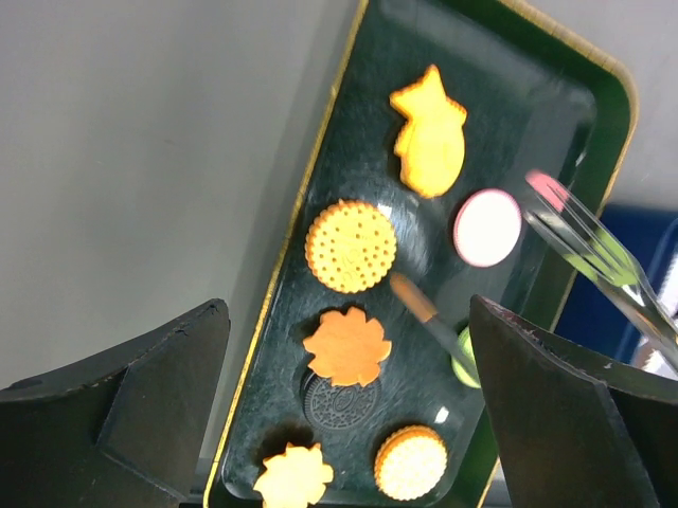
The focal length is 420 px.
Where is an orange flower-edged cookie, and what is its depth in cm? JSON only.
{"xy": [350, 346], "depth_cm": 21.8}
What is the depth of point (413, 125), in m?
0.211
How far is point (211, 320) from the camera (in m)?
0.130
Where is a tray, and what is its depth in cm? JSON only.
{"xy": [549, 103], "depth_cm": 24.8}
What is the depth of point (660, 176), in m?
0.292
